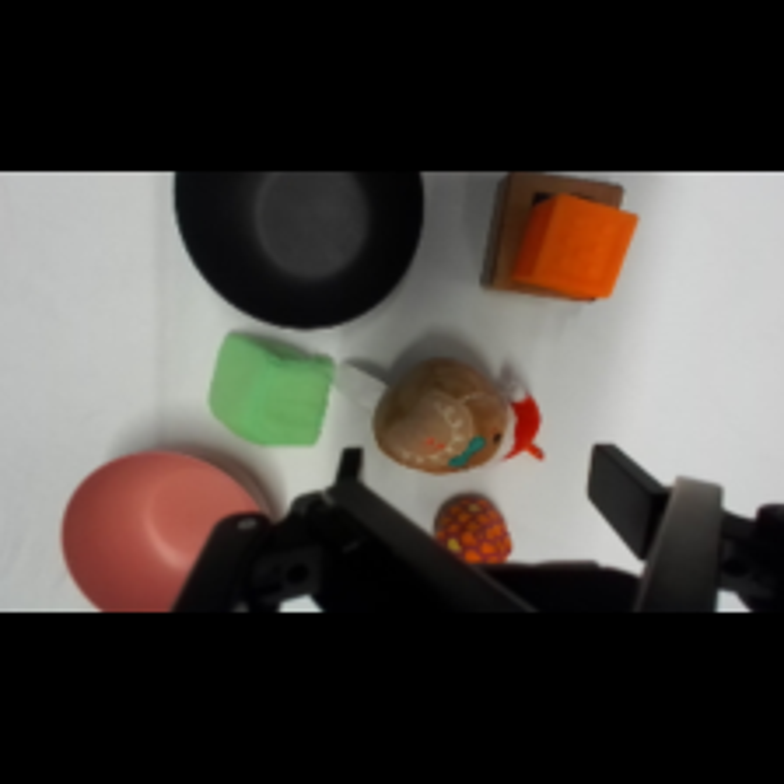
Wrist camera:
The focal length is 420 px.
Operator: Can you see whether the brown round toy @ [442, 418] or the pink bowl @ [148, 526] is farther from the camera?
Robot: Probably the pink bowl.
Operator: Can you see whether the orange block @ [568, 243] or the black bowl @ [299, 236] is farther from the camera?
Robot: Probably the black bowl.
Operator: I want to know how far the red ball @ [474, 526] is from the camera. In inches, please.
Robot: 14.6 inches.
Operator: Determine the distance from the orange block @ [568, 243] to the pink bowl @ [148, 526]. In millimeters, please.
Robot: The distance is about 439 millimeters.
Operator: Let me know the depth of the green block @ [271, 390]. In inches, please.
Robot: That's 13.5 inches.
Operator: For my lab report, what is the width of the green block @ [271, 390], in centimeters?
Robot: Around 9.9 centimeters, I'd say.
